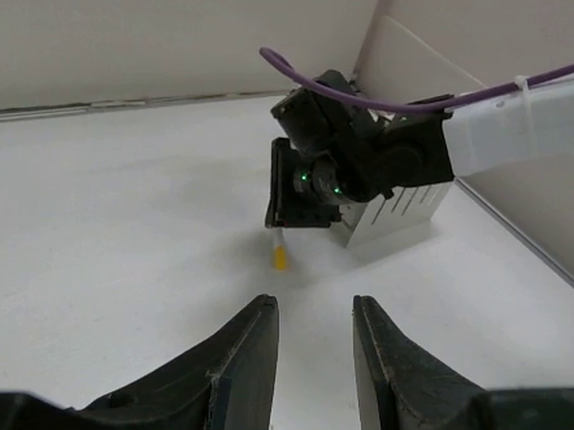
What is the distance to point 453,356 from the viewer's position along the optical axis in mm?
581

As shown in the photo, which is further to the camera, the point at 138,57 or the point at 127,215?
the point at 138,57

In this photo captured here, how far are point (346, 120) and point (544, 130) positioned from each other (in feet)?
0.546

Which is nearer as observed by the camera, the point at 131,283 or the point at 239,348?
the point at 239,348

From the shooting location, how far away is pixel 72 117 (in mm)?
730

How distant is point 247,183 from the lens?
72.5cm

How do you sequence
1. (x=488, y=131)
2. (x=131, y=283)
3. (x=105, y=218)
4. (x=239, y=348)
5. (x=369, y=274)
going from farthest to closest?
(x=369, y=274), (x=105, y=218), (x=131, y=283), (x=488, y=131), (x=239, y=348)

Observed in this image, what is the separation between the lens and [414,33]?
975 mm

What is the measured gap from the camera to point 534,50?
2.630 feet

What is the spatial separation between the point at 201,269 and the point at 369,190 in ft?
0.738

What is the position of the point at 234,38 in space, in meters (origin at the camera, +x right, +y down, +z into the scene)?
(-0.084, -0.287, 0.861)

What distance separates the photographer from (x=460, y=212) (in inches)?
32.69

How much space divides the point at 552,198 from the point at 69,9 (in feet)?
2.528

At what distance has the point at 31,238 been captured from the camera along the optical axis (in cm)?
55.5

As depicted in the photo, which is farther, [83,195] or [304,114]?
[83,195]

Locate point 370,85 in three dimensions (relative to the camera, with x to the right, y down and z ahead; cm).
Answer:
(18.0, -27.6, 109.1)

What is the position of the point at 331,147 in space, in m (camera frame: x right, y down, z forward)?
(0.042, -0.061, 0.470)

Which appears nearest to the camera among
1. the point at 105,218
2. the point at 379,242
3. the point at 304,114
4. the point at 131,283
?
the point at 304,114

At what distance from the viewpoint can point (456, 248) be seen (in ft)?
2.467

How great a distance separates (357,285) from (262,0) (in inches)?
19.49

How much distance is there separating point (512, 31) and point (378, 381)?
887mm

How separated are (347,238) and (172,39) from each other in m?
0.403

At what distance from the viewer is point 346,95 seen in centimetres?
44.7
